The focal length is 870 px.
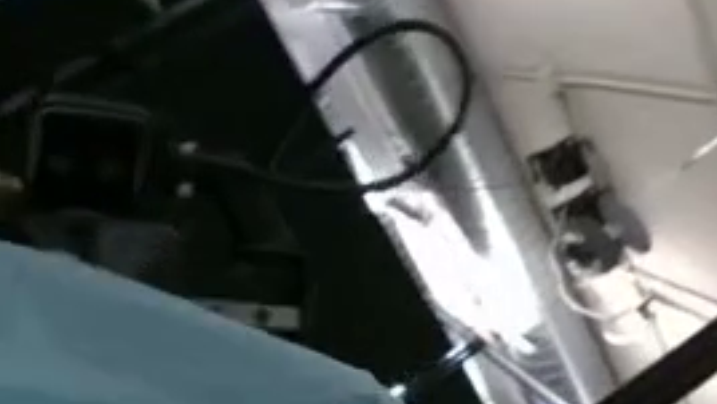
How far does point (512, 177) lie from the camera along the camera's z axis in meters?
4.851

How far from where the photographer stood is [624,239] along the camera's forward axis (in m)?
4.184

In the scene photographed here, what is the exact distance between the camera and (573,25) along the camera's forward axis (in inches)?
149.88

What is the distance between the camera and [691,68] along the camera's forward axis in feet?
10.813

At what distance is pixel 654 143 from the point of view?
3719 millimetres

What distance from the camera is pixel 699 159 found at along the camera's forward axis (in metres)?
3.494

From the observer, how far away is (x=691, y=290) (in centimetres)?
399.4
